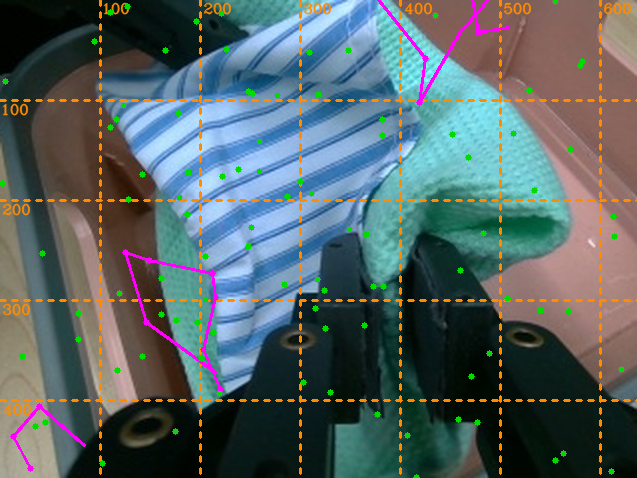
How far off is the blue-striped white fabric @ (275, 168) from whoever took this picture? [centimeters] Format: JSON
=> {"answer_cm": 10.6}
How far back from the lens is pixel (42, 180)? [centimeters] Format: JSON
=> {"answer_cm": 14.7}
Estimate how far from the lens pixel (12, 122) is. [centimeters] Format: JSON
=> {"answer_cm": 14.8}
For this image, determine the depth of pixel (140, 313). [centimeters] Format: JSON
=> {"answer_cm": 18.2}
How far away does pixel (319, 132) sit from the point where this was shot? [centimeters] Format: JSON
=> {"answer_cm": 10.5}
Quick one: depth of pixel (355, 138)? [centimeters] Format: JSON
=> {"answer_cm": 10.2}
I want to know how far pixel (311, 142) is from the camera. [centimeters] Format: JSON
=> {"answer_cm": 10.5}
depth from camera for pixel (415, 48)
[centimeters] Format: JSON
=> {"answer_cm": 11.0}
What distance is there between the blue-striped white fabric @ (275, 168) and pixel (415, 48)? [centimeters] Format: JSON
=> {"answer_cm": 4.8}
